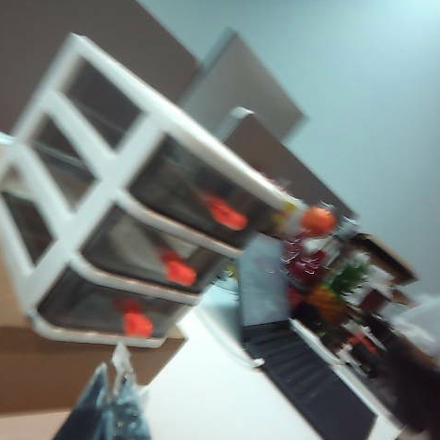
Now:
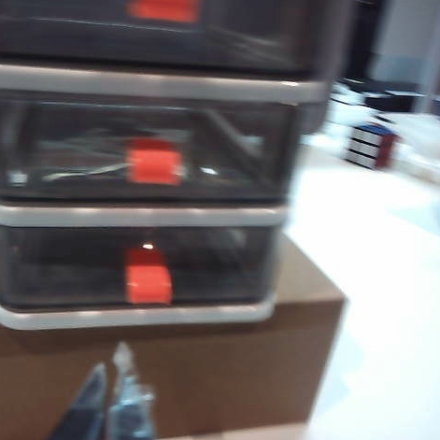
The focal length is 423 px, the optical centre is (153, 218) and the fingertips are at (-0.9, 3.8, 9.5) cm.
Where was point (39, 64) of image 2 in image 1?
[162, 215]
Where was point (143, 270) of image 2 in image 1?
[136, 316]
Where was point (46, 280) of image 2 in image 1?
[81, 312]
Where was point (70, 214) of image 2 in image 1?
[125, 283]
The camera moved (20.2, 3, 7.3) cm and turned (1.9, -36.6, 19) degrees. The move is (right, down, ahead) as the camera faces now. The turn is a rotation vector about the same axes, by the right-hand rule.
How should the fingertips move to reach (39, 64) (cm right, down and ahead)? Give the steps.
Same point in image 1: (162, 215)
Lens distortion: small
Corrected for the turn = (162, 215) rotated by (-1.9, 36.6, -19) degrees = (475, 173)
Shift in x = 475 − 39 = 436 px
Pixels from centre = 475 − 153 = 322 px
Depth = (focal length × move right − pixels from centre × move ahead) / shift = (423 × 20.2 − 322 × 7.3) / 436 = (8544.6 − 2350.6) / 436 = 6194 / 436 = 14.2 cm
Right of the camera = (x − centre x) × depth / focal length = (39 − 153) × 14.2 / 423 = -3.8 cm
Down from the camera = (y − centre y) × depth / focal length = (64 − 218) × 14.2 / 423 = -5.2 cm
Offset = (right, down, depth) − fingertips = (-3.8, -5.2, 14.2) − (-0.9, 3.8, 9.5) = (-2.9, -9.0, 4.7) cm
Would closing now pinch that exact spot? no
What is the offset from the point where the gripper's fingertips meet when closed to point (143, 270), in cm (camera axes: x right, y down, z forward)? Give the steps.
Same point in image 1: (136, 316)
Lens distortion: small
Corrected for the turn = (136, 316) rotated by (-1.9, 36.6, -19) degrees = (486, 303)
Shift in x = 486 − 143 = 343 px
Pixels from centre = 486 − 153 = 333 px
Depth = (focal length × move right − pixels from centre × move ahead) / shift = (423 × 20.2 − 333 × 7.3) / 343 = (8544.6 − 2430.9) / 343 = 6113.7 / 343 = 17.8 cm
Right of the camera = (x − centre x) × depth / focal length = (143 − 153) × 17.8 / 423 = -0.4 cm
Down from the camera = (y − centre y) × depth / focal length = (270 − 218) × 17.8 / 423 = 2.2 cm
Offset = (right, down, depth) − fingertips = (-0.4, 2.2, 17.8) − (-0.9, 3.8, 9.5) = (0.5, -1.6, 8.3) cm
Would closing now pinch that exact spot? no
